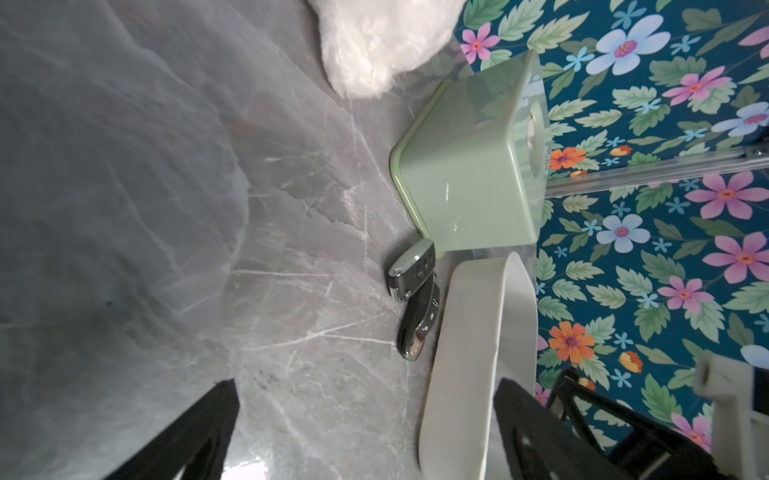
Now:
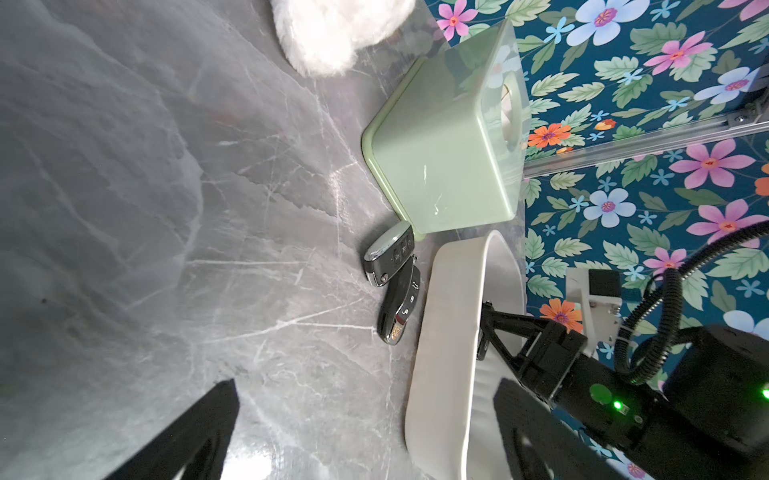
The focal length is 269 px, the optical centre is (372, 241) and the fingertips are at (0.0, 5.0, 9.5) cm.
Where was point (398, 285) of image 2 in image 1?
[419, 301]
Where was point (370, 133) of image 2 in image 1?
[398, 152]
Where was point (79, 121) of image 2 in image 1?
[150, 136]
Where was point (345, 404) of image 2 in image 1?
[365, 418]
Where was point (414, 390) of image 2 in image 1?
[428, 408]
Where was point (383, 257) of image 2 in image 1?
[407, 274]
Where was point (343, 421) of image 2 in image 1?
[362, 435]
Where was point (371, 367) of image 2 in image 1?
[389, 382]
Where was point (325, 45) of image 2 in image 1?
[366, 70]
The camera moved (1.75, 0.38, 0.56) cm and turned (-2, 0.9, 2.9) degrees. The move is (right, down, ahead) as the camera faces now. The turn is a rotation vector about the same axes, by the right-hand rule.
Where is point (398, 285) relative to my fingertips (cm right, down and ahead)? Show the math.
In image 1: (419, 301)
Lens distortion: small
Without the rotation = (419, 301) rotated by (2, -0.9, -2.9) degrees = (417, 289)
Shift in x = 417 − 398 = 19 px
Pixels from centre = 417 − 372 = 45 px
Depth = (focal length × move right − pixels from centre × move ahead) / shift = (269 × 1.75 − 45 × 0.56) / 19 = (470.75 − 25.2) / 19 = 445.55 / 19 = 23.4 cm
Right of the camera ≈ 2.3 cm
Down from the camera ≈ 3.6 cm
Offset = (right, down, depth) − fingertips = (2.3, 3.6, 23.4) − (0.0, 5.0, 9.5) = (2.3, -1.4, 13.9) cm
Is that point where the fingertips would close? no
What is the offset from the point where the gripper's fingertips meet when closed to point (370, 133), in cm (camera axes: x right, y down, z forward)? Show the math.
In image 1: (398, 152)
Lens distortion: small
Without the rotation = (398, 152) rotated by (2, -0.9, -2.9) degrees = (389, 140)
Shift in x = 389 − 370 = 19 px
Pixels from centre = 389 − 372 = 17 px
Depth = (focal length × move right − pixels from centre × move ahead) / shift = (269 × 1.75 − 17 × 0.56) / 19 = (470.75 − 9.52) / 19 = 461.23 / 19 = 24.3 cm
Right of the camera ≈ -0.2 cm
Down from the camera ≈ -9.2 cm
Offset = (right, down, depth) − fingertips = (-0.2, -9.2, 24.3) − (0.0, 5.0, 9.5) = (-0.2, -14.2, 14.8) cm
Is that point where the fingertips would close? no
